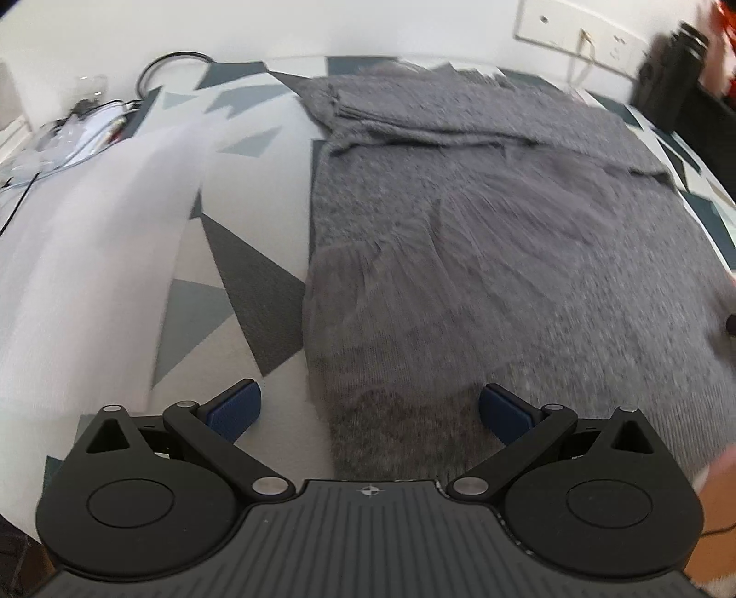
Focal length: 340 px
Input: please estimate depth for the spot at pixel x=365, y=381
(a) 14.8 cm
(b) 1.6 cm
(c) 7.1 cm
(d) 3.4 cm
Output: a
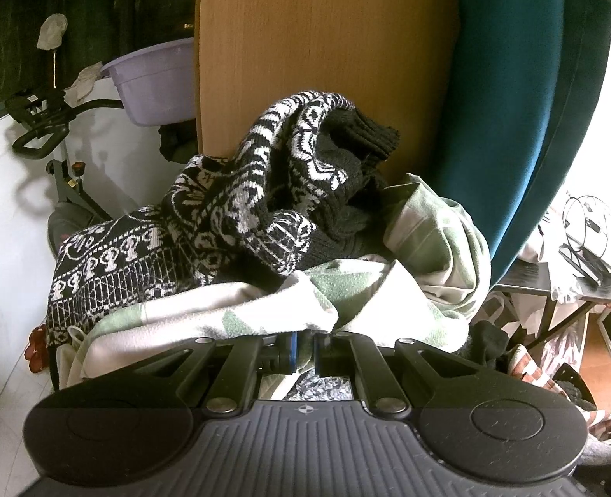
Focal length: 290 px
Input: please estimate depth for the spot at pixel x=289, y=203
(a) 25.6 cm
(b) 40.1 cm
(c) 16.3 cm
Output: c
